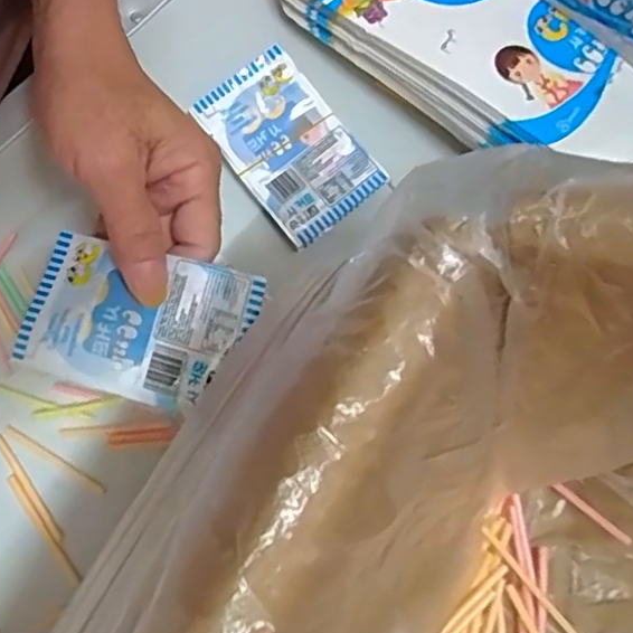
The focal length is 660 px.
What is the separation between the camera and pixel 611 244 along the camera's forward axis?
0.157 meters

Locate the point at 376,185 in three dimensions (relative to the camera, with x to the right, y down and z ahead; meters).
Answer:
(0.033, -0.078, 0.384)

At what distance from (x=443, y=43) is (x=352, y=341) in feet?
0.856

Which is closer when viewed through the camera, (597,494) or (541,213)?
(541,213)

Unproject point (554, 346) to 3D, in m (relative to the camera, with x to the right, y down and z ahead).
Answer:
(0.065, 0.006, 0.206)

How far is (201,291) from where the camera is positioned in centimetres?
29.3

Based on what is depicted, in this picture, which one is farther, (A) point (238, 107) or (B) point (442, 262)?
(A) point (238, 107)

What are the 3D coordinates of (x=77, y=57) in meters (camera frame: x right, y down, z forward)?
(-0.102, -0.111, 0.256)

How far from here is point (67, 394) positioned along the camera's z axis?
0.352m

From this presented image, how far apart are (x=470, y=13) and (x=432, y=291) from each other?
26.5cm

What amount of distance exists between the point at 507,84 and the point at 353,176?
9.4 centimetres

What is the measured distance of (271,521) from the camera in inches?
5.80

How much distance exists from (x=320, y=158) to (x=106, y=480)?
213 mm

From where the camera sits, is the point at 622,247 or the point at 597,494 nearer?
the point at 622,247

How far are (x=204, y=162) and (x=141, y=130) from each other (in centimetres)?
3.5

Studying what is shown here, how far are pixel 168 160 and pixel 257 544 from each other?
185mm

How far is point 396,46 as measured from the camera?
0.360m

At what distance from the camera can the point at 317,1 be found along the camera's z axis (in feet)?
1.197

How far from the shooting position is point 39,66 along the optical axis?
0.267 metres

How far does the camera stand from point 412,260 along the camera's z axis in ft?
0.541

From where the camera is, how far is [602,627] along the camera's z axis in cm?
36.2
